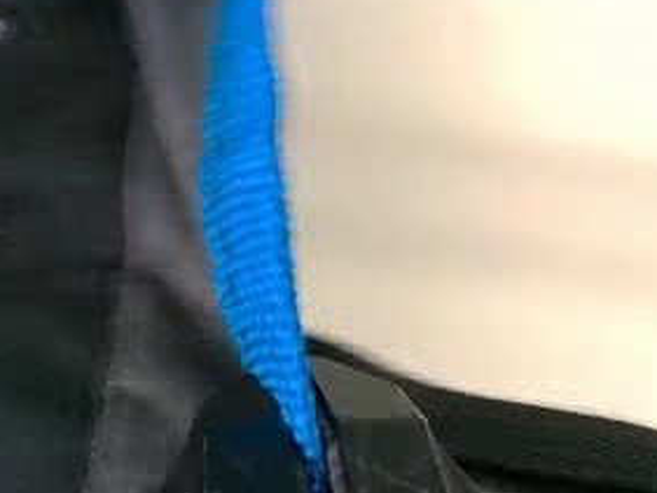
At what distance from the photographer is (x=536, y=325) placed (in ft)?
0.42

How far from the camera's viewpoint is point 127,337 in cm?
11.9

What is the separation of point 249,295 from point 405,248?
1.32 inches

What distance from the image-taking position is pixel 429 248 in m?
0.13

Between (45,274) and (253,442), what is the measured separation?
0.06m

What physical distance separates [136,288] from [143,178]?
0.70 inches

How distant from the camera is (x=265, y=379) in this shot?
8.6 cm

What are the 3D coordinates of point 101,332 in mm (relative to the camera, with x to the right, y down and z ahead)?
(-30, 12, 121)

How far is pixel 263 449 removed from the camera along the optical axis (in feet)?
0.24

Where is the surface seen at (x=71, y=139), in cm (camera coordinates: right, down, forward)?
(-4.0, -1.7, 13.9)

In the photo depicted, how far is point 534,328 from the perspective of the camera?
129 mm

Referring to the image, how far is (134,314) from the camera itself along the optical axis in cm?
12.0

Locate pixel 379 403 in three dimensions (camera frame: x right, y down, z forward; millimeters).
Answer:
(4, 13, 78)

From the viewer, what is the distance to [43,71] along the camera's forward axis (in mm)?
146

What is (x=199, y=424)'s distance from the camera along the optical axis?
77mm

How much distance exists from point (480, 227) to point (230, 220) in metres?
0.04
